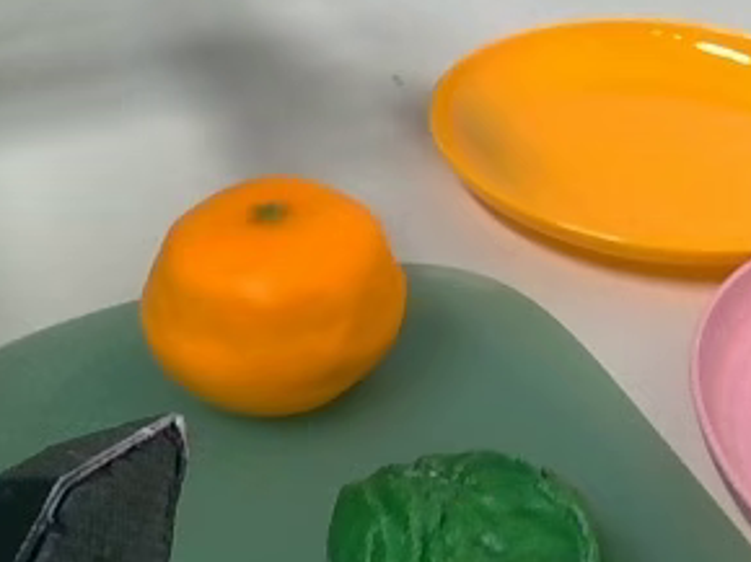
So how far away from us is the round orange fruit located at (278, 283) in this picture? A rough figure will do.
26 centimeters.
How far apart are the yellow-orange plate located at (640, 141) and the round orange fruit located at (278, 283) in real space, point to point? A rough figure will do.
23 centimeters.
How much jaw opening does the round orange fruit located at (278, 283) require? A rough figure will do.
7 centimeters.
